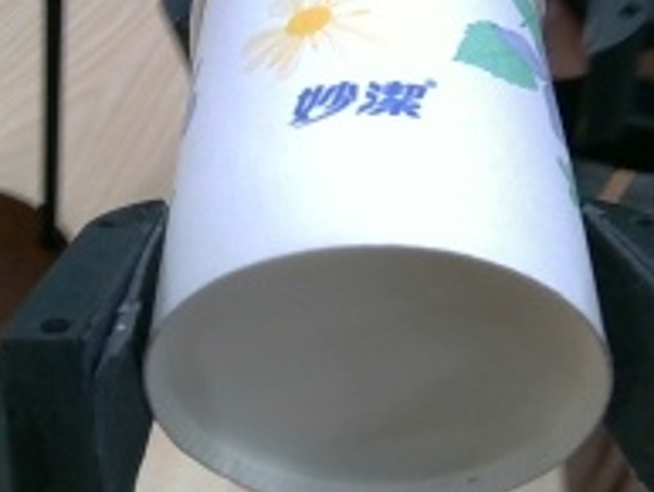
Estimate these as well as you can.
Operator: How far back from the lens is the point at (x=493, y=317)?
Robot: Depth: 7 centimetres.
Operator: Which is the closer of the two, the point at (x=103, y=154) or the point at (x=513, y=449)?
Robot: The point at (x=513, y=449) sits closer.
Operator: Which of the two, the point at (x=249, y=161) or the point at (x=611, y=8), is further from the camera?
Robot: The point at (x=611, y=8) is more distant.
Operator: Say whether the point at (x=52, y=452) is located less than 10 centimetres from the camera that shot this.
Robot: yep
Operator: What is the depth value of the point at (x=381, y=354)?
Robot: It's 7 centimetres away.
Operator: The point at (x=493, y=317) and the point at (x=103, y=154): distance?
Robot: About 30 centimetres apart.
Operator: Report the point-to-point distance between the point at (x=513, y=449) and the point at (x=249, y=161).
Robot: About 4 centimetres apart.
